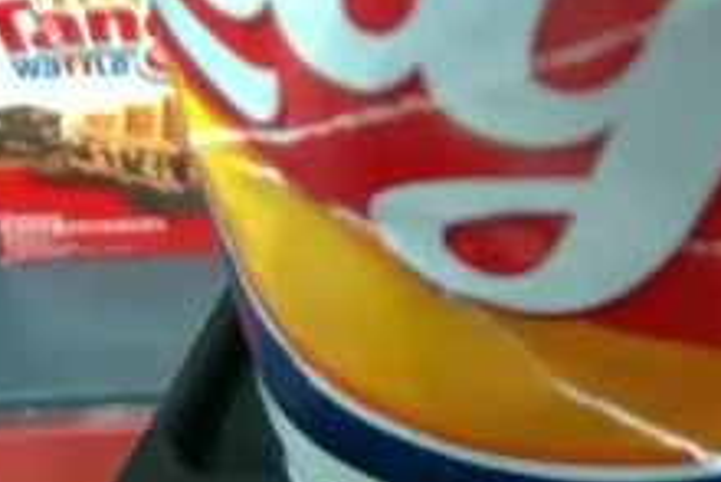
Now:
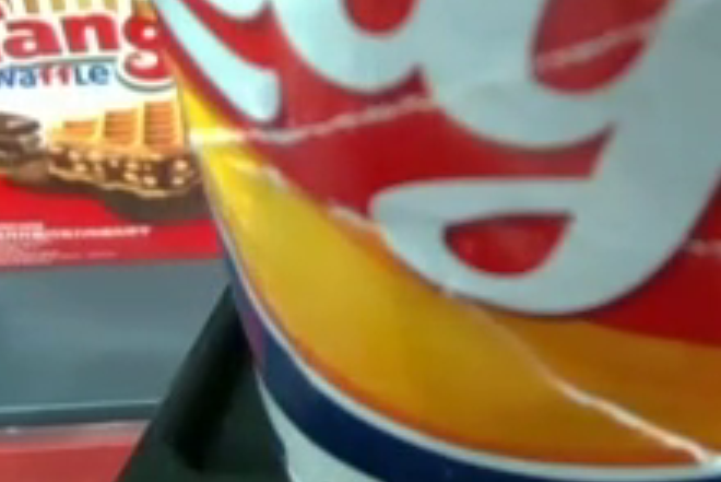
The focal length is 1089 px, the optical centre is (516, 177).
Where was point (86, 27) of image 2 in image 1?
[110, 20]
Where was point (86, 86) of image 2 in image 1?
[108, 78]
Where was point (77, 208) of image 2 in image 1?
[96, 200]
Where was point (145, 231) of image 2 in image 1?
[161, 224]
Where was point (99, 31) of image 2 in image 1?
[122, 23]
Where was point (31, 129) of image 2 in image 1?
[54, 121]
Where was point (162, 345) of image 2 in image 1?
[173, 339]
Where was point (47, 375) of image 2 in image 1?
[64, 363]
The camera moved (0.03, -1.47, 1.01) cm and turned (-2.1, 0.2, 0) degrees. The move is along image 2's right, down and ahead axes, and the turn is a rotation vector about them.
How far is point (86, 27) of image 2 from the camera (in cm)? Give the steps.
Match in image 1: (110, 20)
Lens distortion: small
With the camera's turn undone = (110, 20) rotated by (2.1, -0.2, 0) degrees = (103, -21)
Parallax in y = -21 − 27 = -48 px
Pixels from centre = -21 − 177 = -198 px
Depth = (focal length × move down − pixels from centre × move ahead) / parallax = (1089 × (-1.47) − (-198) × 1.01) / (-48) = (-1600.83 − (-199.98)) / (-48) = -1400.85 / (-48) = 29.2 cm
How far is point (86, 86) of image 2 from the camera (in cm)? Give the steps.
Match in image 1: (108, 78)
Lens distortion: small
With the camera's turn undone = (108, 78) rotated by (2.1, -0.2, 0) degrees = (102, 37)
Parallax in y = 37 − 86 = -49 px
Pixels from centre = 37 − 177 = -140 px
Depth = (focal length × move down − pixels from centre × move ahead) / parallax = (1089 × (-1.47) − (-140) × 1.01) / (-49) = (-1600.83 − (-141.4)) / (-49) = -1459.43 / (-49) = 29.8 cm
